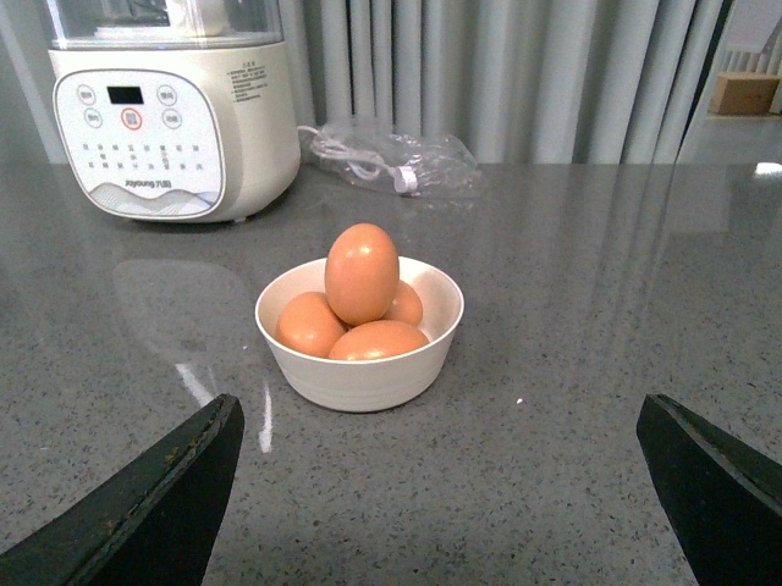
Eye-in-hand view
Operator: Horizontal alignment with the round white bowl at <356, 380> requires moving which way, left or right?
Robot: left
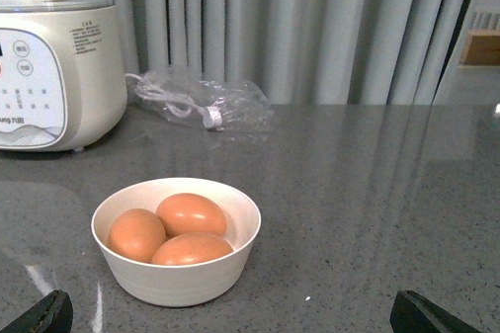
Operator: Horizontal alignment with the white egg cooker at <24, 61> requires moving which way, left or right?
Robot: left
